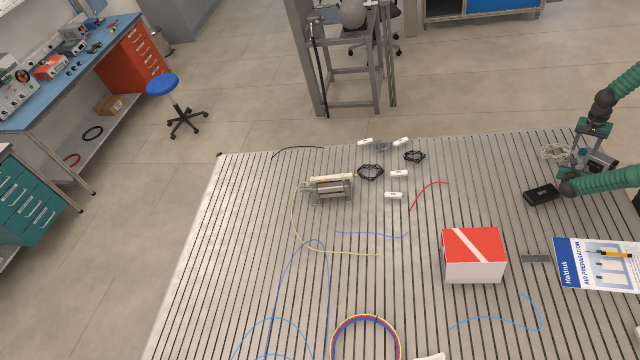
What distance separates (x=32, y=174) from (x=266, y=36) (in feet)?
10.417

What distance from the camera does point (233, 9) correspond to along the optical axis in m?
5.825

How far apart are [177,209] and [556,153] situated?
2.813 m

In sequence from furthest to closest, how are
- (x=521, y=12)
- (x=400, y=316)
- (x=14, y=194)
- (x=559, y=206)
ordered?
(x=521, y=12) > (x=14, y=194) > (x=559, y=206) > (x=400, y=316)

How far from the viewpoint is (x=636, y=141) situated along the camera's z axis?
2688mm

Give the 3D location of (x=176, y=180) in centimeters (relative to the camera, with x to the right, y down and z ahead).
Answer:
(-134.8, 0.5, 348.6)

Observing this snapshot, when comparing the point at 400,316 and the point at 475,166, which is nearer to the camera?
the point at 400,316

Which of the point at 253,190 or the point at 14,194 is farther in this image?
the point at 14,194

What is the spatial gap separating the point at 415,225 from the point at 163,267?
2091 mm

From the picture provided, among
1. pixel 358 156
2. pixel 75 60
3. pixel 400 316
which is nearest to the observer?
pixel 400 316

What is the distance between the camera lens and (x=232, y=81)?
14.522 feet

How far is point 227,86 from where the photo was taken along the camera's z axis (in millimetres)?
4377

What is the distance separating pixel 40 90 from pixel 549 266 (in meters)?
4.046

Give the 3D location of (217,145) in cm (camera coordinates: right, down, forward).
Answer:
(-102.1, -34.4, 369.5)

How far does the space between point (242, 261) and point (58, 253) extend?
2423 millimetres

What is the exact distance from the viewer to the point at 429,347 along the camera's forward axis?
1310mm

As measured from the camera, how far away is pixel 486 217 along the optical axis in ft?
5.220

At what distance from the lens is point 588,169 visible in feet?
5.099

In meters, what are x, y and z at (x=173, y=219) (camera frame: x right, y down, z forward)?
(-1.251, 0.337, 3.168)

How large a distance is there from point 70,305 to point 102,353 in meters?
0.572

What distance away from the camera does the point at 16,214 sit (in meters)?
2.898

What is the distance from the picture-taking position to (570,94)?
3.125m
